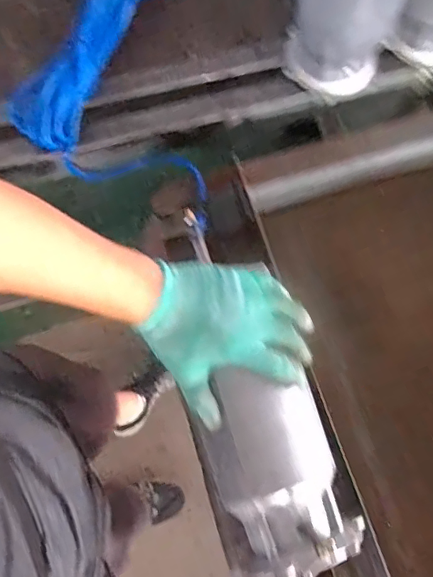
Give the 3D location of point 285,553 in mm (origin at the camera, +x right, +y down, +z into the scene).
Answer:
(63, 243, 443)

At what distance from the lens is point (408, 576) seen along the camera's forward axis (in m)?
0.701

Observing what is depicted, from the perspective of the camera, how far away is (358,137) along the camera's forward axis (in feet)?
2.284

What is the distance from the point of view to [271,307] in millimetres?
477

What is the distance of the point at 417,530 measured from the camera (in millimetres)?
742

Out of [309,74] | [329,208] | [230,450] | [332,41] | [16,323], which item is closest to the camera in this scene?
[230,450]

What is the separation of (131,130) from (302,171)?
241 mm

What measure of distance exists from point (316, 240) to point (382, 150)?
193mm

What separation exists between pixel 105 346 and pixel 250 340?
1043 millimetres

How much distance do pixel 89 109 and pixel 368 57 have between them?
40.0cm

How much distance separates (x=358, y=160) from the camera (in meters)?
0.702

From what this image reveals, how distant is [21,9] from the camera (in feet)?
2.532

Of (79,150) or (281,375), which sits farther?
(79,150)

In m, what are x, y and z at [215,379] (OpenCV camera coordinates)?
(0.000, 0.089, 0.477)

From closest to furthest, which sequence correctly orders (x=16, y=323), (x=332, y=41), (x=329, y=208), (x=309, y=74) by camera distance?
(x=332, y=41), (x=309, y=74), (x=329, y=208), (x=16, y=323)

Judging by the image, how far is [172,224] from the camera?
2.203 ft

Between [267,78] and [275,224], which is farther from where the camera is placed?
[275,224]

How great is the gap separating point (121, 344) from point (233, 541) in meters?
0.981

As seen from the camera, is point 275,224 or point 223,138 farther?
point 275,224

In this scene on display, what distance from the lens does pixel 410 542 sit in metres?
0.735

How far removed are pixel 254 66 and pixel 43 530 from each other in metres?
0.645

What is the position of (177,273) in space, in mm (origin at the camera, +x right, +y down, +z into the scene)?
(-36, -13, 469)

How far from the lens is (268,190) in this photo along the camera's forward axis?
2.264ft
